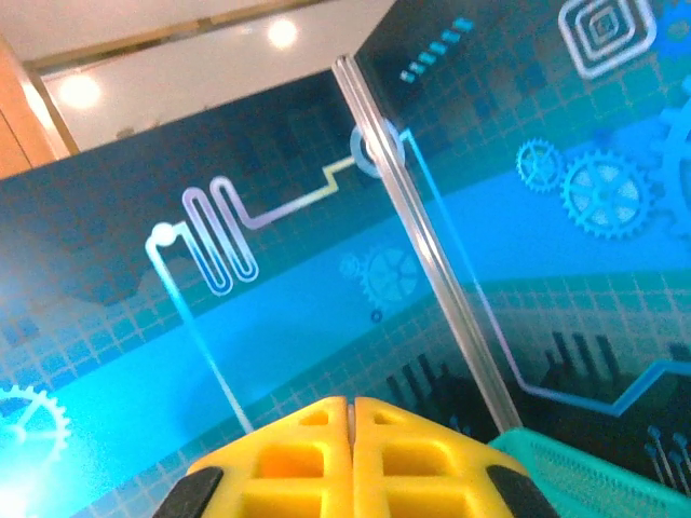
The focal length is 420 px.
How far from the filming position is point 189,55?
8.333ft

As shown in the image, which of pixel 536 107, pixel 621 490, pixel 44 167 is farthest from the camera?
pixel 44 167

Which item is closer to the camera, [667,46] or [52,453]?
[667,46]

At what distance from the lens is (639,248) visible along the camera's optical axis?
1.807 feet

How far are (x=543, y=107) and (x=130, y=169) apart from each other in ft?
2.19

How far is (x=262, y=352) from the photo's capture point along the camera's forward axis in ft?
2.61

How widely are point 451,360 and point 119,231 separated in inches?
28.26

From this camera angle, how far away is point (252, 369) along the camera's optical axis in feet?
2.58

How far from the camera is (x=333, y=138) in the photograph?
2.882ft

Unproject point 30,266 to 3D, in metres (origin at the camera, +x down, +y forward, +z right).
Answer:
(0.004, 0.670, -0.507)

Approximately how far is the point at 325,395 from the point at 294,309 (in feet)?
0.60

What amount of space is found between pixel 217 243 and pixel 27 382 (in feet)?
1.21

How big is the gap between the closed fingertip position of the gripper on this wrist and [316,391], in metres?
0.77

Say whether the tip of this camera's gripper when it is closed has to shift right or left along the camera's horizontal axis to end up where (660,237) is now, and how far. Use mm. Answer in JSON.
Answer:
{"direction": "right", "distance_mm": 391}

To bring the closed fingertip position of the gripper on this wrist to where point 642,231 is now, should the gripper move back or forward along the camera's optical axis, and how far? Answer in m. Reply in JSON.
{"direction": "forward", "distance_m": 0.445}

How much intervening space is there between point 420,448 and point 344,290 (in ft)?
2.60

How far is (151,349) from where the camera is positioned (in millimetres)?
727

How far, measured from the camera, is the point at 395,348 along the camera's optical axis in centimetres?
89.6

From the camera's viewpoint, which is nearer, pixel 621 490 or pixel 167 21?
pixel 621 490

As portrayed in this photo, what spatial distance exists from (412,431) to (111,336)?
0.76 metres

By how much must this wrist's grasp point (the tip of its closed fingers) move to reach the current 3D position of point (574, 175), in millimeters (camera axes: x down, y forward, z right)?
(-157, 490, 315)

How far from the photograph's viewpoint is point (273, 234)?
0.82 meters

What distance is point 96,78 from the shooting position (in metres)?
2.31

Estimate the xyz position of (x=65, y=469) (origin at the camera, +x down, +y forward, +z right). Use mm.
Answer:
(330, 668, -450)

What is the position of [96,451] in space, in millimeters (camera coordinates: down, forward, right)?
(309, 685, -410)

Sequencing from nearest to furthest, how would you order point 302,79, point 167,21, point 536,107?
point 536,107 < point 302,79 < point 167,21

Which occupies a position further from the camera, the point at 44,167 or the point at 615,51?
the point at 44,167
